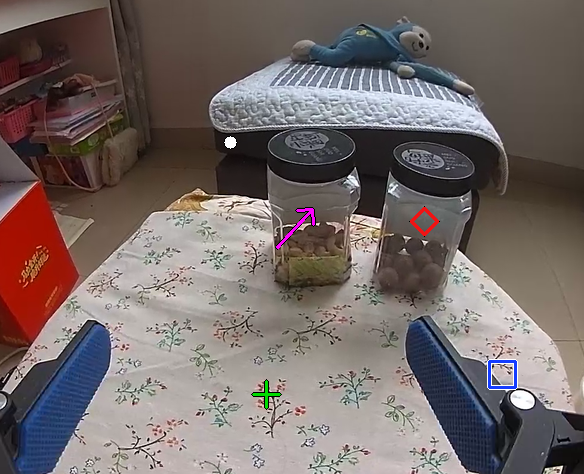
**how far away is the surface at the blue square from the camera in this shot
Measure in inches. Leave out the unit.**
12.9

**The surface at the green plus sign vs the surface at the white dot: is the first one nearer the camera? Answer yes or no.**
yes

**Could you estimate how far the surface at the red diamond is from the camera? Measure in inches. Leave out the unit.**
14.4

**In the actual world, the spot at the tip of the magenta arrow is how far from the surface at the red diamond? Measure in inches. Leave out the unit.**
4.6

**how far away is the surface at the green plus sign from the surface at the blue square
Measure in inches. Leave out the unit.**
9.8

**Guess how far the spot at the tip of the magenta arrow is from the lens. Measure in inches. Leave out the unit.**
14.8

